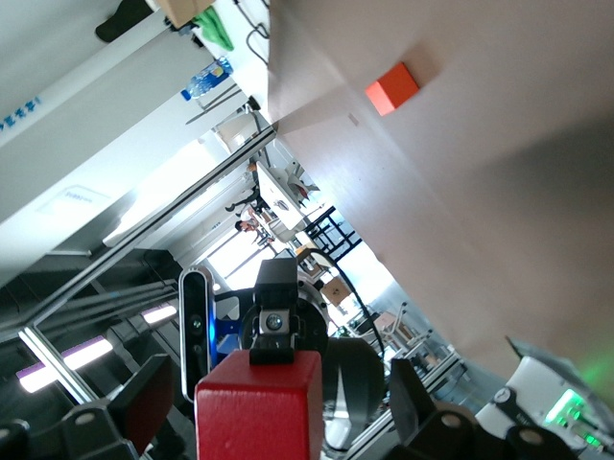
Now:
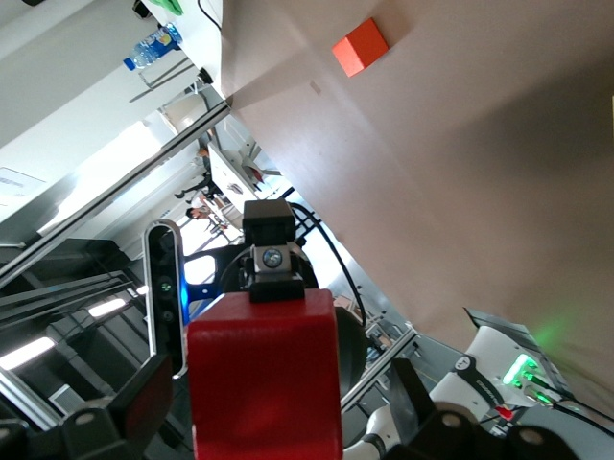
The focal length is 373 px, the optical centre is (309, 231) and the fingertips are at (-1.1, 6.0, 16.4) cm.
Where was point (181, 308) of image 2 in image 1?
[209, 343]
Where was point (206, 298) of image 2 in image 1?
[232, 333]
